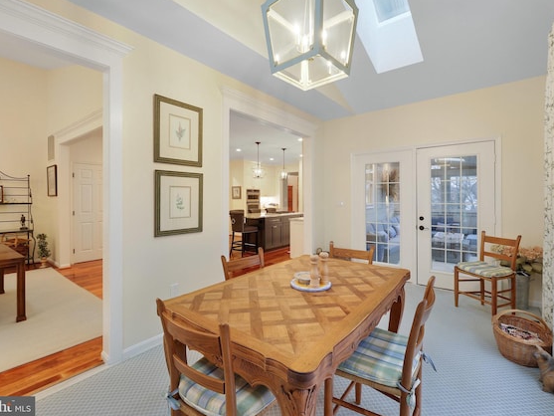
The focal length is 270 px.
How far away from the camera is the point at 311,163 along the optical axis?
453 cm

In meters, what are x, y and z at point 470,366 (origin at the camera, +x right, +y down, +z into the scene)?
(1.51, 1.23, 2.03)

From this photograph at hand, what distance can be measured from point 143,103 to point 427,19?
9.78 ft

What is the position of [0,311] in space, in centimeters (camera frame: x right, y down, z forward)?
(-319, 119, 319)

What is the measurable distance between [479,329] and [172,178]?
3320 millimetres

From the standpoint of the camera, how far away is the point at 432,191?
3.74 m

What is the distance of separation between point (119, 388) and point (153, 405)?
0.35m

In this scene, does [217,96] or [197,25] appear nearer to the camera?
[197,25]

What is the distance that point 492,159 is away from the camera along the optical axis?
3.29m

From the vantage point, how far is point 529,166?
3047 millimetres

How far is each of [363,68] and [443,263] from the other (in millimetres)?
2889

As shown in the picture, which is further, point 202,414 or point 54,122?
point 54,122

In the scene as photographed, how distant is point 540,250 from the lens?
2895 millimetres

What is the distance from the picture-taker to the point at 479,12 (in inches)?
102

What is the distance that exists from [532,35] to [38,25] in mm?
4325

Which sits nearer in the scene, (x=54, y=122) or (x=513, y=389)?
(x=513, y=389)

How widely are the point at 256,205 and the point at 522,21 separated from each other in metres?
8.61

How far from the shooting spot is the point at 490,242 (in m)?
3.12

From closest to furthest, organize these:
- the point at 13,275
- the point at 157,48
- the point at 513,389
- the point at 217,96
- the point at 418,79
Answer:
the point at 513,389
the point at 157,48
the point at 217,96
the point at 418,79
the point at 13,275

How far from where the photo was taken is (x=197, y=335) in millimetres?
924

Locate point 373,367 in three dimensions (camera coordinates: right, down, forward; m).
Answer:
(0.47, 0.77, 1.27)

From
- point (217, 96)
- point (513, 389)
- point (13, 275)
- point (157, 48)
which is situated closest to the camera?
point (513, 389)

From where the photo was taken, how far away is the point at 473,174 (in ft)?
11.3
